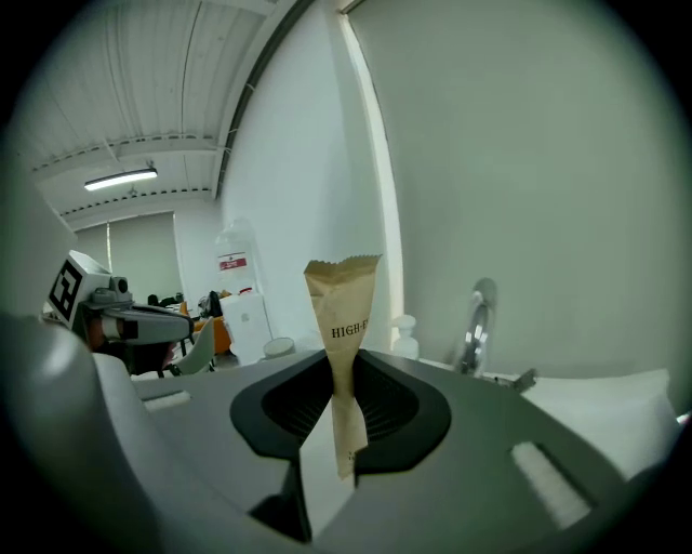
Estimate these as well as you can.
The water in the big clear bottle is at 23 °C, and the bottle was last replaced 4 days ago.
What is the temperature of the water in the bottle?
23 °C
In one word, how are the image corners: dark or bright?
Dark
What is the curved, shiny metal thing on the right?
A faucet
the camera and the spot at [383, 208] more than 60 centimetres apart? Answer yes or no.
no
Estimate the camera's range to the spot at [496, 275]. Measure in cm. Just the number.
30.3
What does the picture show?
A gripper holds a tan paper packet in front of a pale wall, with a sink faucet on the right and a room with a ceiling light on the left.
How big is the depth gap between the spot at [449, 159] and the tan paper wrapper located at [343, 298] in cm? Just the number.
23.7
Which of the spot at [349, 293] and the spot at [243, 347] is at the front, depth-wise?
spot at [349, 293]
